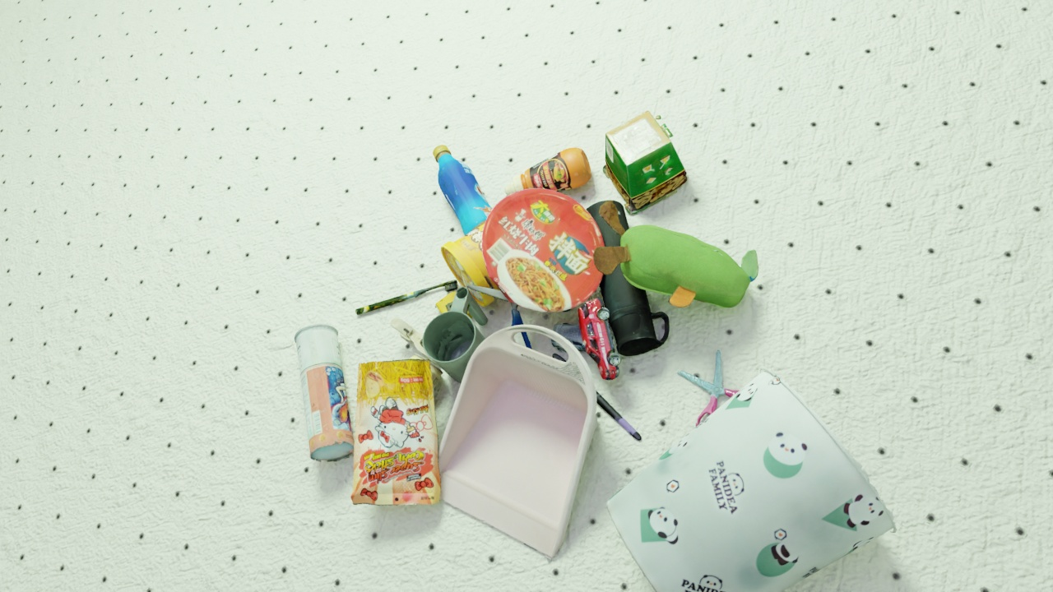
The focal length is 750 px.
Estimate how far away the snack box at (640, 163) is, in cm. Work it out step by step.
Edges: (622, 124), (662, 200)
Actual span parallel to the image plane ~ 13.6 cm
Apparent span = sqrt((662 - 622)**2 + (200 - 124)**2) = 86 px
Depth = focal length * actual span / apparent span = 750 * 13.6 / 86 = 118.6 cm
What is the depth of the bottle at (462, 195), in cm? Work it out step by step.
Edges: (438, 146), (479, 226)
Actual span parallel to the image plane ~ 15.7 cm
Apparent span = sqrt((479 - 438)**2 + (226 - 146)**2) = 90 px
Depth = focal length * actual span / apparent span = 750 * 15.7 / 90 = 130.8 cm
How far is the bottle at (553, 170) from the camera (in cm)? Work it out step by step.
Edges: (506, 193), (588, 160)
Actual span parallel to the image plane ~ 15.0 cm
Apparent span = sqrt((588 - 506)**2 + (193 - 160)**2) = 88 px
Depth = focal length * actual span / apparent span = 750 * 15.0 / 88 = 127.8 cm
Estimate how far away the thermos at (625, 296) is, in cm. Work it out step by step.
Edges: (600, 201), (648, 351)
Actual span parallel to the image plane ~ 24.1 cm
Apparent span = sqrt((648 - 600)**2 + (351 - 201)**2) = 157 px
Depth = focal length * actual span / apparent span = 750 * 24.1 / 157 = 115.1 cm
